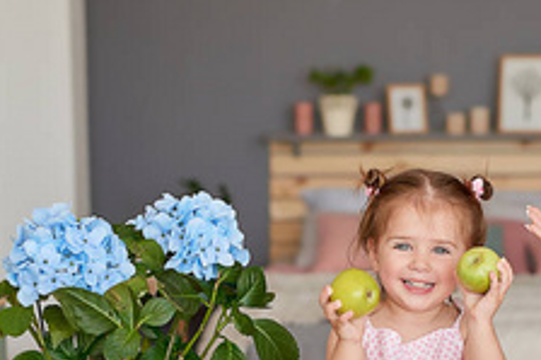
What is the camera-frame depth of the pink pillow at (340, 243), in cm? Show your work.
Edges: (335, 212), (335, 273)
Real span across the line of sight ~ 26.5 cm
Apparent span = 273 - 212 = 61 px
Focal length ~ 1310 px
Distance from the camera = focal length * real span / apparent span = 1310 * 26.5 / 61 = 569.1 cm
